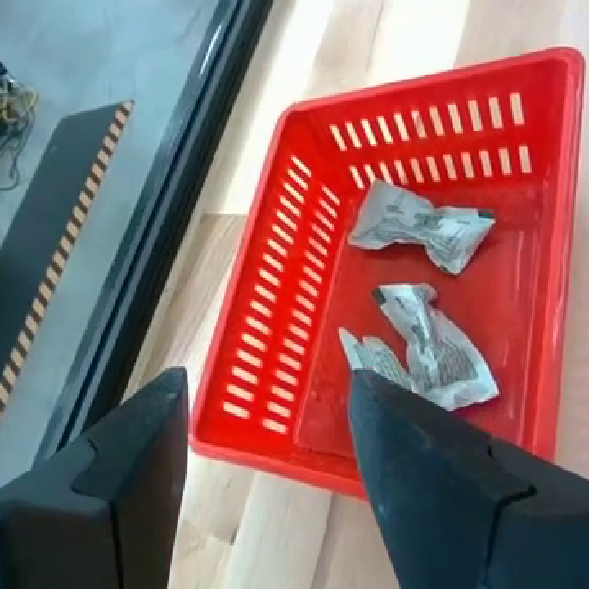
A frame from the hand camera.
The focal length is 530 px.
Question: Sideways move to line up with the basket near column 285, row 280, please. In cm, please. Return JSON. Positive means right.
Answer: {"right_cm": 1.7}

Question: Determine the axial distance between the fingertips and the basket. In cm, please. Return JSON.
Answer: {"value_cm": 12.1}

